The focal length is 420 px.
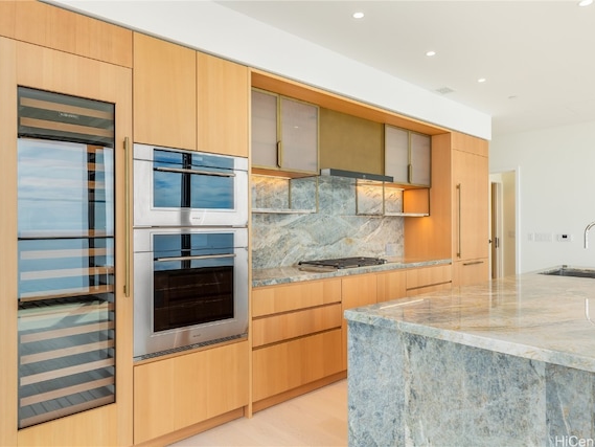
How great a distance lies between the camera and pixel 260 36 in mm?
2936

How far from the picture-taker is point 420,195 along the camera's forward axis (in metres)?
4.94

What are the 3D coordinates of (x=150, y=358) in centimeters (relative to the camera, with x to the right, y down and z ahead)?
(-82, 75, 240)

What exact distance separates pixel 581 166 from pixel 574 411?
219 inches

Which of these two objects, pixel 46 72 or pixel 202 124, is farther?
pixel 202 124

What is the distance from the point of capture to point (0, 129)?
6.32 feet

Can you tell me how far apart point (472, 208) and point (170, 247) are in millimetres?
3829

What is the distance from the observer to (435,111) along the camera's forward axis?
450 cm

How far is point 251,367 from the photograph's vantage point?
285cm

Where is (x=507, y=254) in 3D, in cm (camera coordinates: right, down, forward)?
(379, 56, 757)

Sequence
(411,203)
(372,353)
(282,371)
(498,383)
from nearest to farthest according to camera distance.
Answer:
(498,383) → (372,353) → (282,371) → (411,203)

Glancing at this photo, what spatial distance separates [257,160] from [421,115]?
6.53ft

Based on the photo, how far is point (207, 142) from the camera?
2.64m

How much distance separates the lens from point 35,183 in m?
2.02

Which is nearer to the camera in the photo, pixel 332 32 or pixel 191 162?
pixel 191 162

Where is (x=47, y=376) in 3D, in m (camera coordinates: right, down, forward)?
(-1.21, 0.74, 2.08)

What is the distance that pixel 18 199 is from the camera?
6.49 feet

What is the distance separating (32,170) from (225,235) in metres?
1.10

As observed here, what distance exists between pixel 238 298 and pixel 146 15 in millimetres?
1761

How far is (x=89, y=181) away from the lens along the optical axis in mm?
2189

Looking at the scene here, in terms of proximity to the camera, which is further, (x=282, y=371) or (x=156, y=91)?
(x=282, y=371)

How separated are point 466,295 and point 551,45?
2.35 metres

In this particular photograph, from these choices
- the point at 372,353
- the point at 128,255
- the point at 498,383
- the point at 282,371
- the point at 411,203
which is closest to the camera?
the point at 498,383
